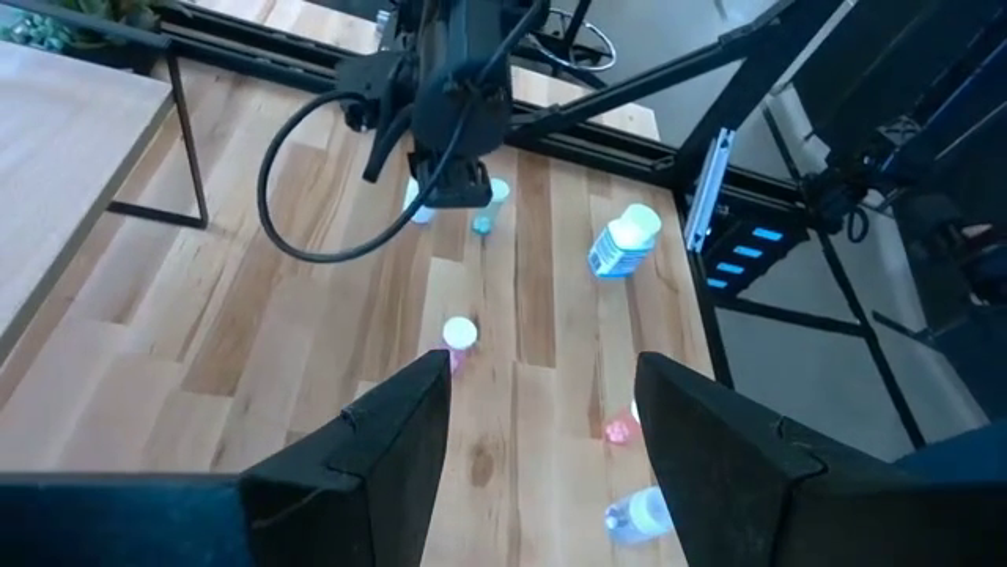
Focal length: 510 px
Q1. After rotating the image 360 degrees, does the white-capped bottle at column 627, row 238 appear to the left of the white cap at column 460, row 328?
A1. no

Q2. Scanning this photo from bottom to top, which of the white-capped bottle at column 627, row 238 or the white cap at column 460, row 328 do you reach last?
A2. the white-capped bottle

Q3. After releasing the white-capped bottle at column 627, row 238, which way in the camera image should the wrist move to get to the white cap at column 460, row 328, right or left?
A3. left

